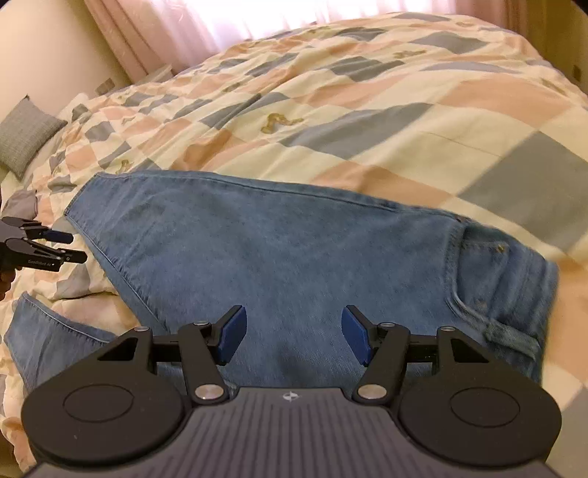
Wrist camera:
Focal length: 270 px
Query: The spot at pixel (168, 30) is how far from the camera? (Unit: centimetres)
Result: It's 122.2 cm away.
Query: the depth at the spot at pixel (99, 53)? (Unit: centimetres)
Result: Depth: 123.3 cm.
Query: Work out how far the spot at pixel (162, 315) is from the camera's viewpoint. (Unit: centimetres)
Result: Its depth is about 26.3 cm.
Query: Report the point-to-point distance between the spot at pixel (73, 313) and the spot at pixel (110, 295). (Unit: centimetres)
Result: Somewhere around 10.0 cm.
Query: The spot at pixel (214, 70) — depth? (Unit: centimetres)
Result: It's about 75.1 cm away.
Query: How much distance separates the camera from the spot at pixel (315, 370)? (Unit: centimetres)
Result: 18.6 cm from the camera.
